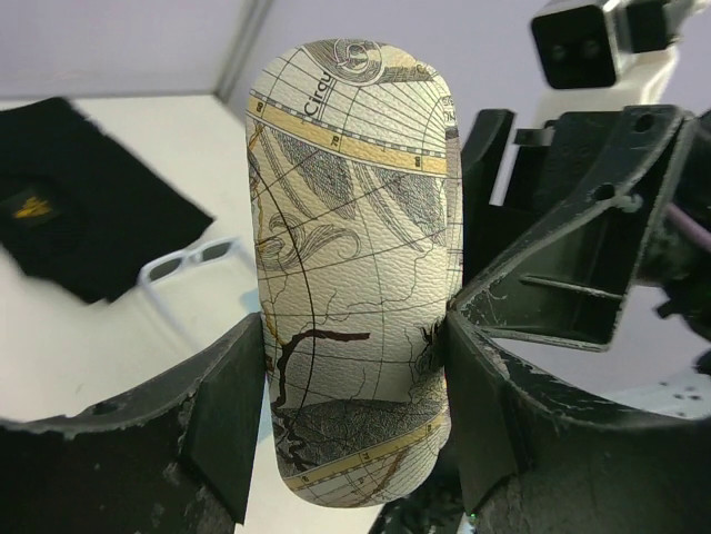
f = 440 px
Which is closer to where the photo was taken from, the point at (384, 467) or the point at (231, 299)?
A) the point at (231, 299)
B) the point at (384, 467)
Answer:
B
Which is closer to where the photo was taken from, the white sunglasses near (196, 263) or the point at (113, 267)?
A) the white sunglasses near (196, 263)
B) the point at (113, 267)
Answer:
B
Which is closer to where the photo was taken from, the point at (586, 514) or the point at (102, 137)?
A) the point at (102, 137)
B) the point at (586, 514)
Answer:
B
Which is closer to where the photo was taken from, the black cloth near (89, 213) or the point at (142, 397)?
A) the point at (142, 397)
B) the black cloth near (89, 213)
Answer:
A
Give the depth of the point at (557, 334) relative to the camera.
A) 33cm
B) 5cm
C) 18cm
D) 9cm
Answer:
C
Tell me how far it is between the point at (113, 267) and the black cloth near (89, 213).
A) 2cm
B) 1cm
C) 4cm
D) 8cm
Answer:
D
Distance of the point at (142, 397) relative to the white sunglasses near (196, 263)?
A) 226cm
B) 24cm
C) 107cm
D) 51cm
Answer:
D
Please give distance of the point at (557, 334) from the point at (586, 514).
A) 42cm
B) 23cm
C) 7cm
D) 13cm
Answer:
D
